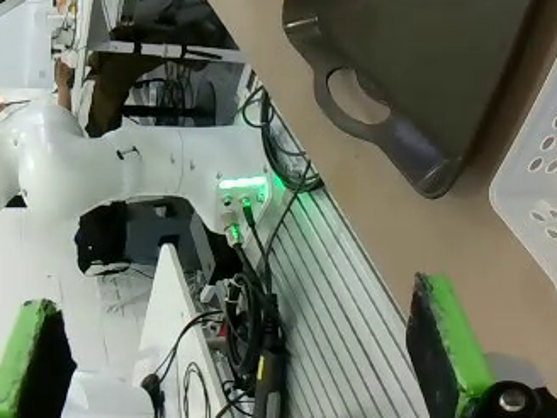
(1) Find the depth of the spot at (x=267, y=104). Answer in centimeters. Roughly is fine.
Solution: 96 cm
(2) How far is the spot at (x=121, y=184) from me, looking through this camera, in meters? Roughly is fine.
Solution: 0.87 m
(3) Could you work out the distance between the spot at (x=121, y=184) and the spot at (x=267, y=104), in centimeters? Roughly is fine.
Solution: 26 cm
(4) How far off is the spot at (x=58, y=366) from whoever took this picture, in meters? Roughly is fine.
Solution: 0.13 m
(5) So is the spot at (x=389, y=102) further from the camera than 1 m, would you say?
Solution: No
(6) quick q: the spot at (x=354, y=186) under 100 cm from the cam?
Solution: Yes
